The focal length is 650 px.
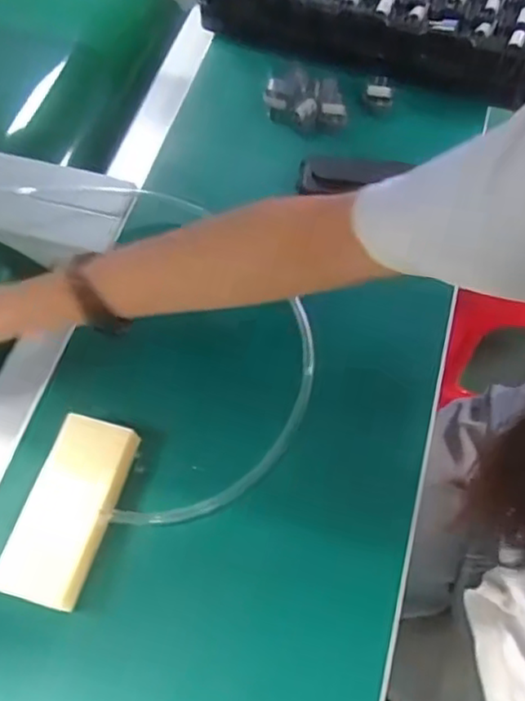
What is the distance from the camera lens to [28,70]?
92.3 centimetres

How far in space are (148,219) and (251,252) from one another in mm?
201

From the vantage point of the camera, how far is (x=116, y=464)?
1.539 feet

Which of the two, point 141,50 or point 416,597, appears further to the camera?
point 141,50

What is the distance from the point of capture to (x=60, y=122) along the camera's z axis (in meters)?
1.003

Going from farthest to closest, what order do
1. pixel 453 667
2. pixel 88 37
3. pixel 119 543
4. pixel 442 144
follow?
pixel 88 37, pixel 442 144, pixel 453 667, pixel 119 543

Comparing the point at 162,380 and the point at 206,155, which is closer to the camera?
the point at 162,380

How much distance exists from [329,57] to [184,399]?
0.390 metres

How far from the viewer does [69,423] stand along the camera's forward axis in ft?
1.572

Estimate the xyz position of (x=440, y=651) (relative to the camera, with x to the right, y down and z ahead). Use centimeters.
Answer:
(15.0, 25.1, 55.6)

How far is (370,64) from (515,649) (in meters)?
0.541

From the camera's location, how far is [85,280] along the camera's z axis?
16.86 inches

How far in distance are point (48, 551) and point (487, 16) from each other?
1.969 ft

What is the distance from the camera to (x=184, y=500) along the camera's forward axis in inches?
18.86

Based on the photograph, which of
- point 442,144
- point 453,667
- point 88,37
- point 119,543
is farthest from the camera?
point 88,37

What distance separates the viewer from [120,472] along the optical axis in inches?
18.55

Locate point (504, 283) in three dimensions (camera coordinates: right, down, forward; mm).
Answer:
(131, -36, 344)

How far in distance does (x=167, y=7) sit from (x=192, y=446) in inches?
22.51

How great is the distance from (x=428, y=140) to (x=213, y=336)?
0.999 ft

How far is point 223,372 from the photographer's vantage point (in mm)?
499

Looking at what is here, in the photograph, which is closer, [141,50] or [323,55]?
[323,55]

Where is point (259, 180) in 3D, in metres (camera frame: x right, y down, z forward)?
(-0.003, -0.174, 0.656)

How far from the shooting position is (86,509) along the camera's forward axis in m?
0.456
